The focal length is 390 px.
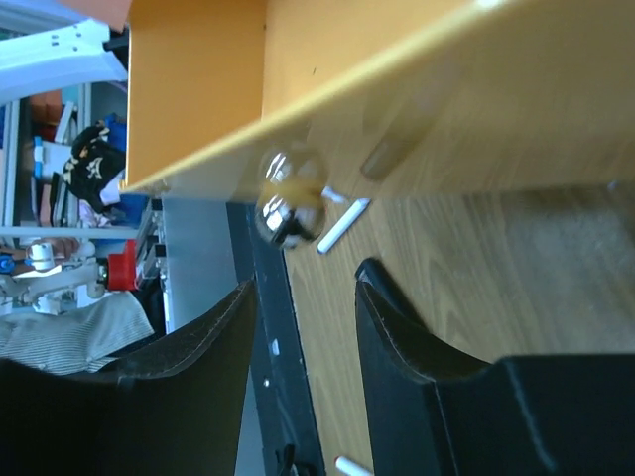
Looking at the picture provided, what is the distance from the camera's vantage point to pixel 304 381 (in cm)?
38.1

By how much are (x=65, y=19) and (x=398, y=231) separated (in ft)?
2.624

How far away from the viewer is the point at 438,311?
24.5cm

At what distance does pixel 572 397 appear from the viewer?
0.032 m

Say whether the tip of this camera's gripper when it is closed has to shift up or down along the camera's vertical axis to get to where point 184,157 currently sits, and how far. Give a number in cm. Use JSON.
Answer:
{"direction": "up", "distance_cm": 6.4}

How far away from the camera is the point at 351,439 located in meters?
0.319

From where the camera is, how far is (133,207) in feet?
6.462

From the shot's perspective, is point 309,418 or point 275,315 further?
point 275,315

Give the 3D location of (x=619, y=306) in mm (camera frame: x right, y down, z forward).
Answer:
(128, 29, 164)

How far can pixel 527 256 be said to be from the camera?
0.650 feet

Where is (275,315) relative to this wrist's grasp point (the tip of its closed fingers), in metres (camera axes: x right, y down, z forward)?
(-0.044, 0.065, 0.286)

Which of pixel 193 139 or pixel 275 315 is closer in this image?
pixel 193 139

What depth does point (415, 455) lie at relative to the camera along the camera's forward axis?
0.066 metres

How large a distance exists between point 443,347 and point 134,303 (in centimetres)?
115.5

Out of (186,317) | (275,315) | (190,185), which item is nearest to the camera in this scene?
(190,185)

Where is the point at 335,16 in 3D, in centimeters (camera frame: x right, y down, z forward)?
(0.7, -10.2, 17.6)

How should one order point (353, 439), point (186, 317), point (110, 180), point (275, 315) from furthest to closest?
point (110, 180) > point (186, 317) > point (275, 315) > point (353, 439)

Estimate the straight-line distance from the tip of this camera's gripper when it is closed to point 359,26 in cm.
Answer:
11.4

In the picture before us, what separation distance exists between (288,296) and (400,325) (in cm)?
31.9

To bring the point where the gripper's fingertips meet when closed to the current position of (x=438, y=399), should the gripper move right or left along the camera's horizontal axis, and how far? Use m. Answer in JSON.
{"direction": "right", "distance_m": 0.020}

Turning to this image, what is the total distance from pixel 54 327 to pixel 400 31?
3.540 ft

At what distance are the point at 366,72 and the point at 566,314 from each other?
0.174m

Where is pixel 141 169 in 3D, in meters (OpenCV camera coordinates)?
(-0.090, -0.036, 0.196)

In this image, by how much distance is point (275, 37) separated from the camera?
219 mm

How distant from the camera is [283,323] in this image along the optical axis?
0.419m

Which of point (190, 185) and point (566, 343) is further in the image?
point (566, 343)

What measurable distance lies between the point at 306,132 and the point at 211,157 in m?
0.036
